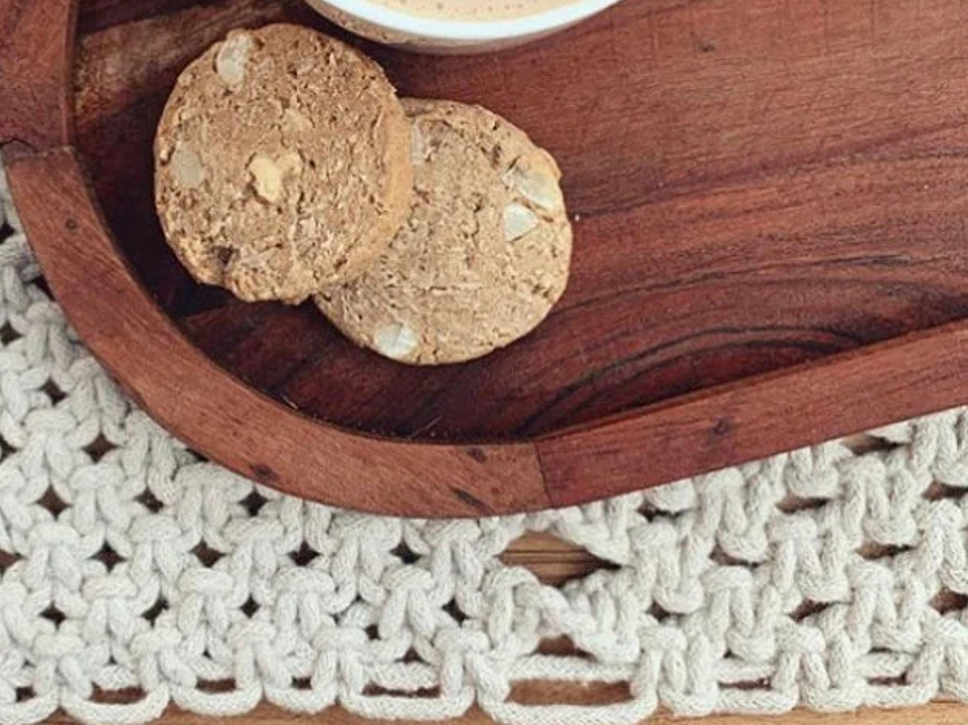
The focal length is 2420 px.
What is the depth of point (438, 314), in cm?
43.2
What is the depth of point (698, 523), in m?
0.46
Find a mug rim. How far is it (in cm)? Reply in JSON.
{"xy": [469, 25], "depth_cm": 37.9}
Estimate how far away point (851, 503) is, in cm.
45.6
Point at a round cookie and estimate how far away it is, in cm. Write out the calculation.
Pixel: (282, 164)
Edge pixels: (254, 297), (306, 28)
Span in the image = √((306 − 254)² + (297 − 28)²) = 274 px
True span ≈ 4.8 cm
Distance from the camera = focal length × true span / span in the image = 2420 × 4.8 / 274 = 42.4 cm
